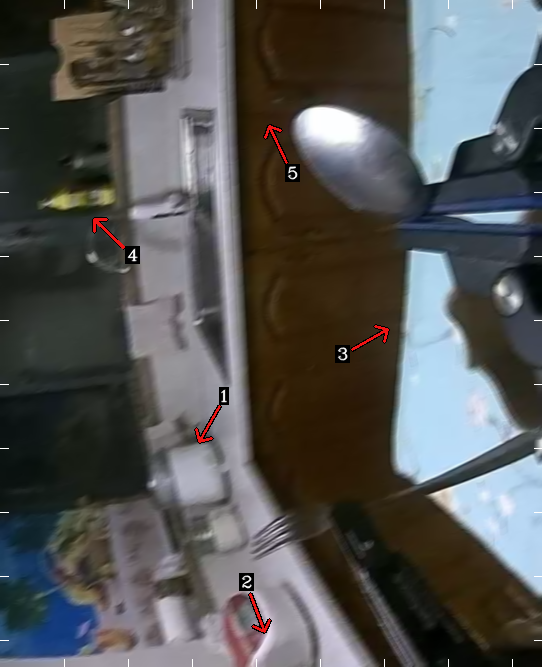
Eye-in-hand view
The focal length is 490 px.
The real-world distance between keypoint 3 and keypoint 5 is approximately 2.4 ft.
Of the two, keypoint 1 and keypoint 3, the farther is keypoint 1.
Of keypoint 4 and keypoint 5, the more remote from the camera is keypoint 4.
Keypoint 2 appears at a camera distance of 3.6 ft.
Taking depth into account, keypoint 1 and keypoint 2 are 3.4 ft apart.
